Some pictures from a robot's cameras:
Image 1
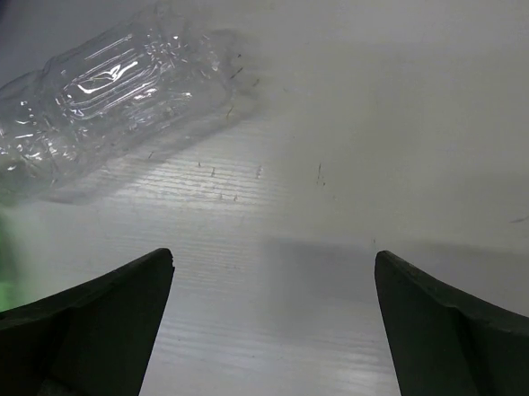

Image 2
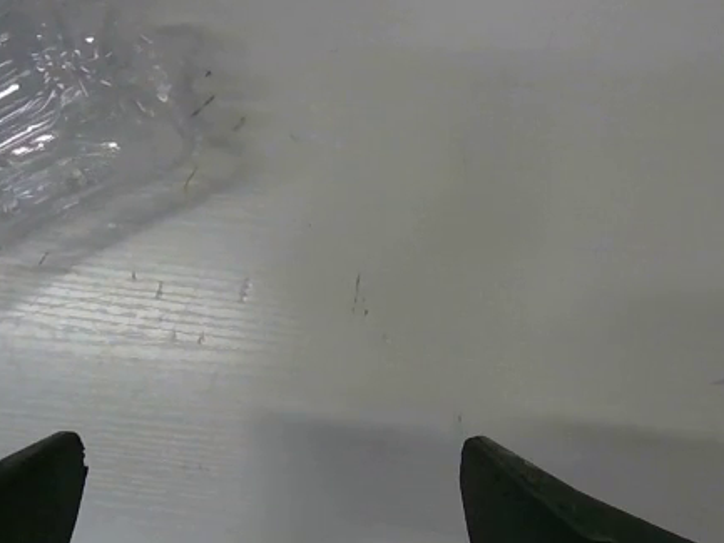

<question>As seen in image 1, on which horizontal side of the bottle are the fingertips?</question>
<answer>Right</answer>
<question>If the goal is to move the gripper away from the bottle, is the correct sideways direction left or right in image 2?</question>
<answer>Right</answer>
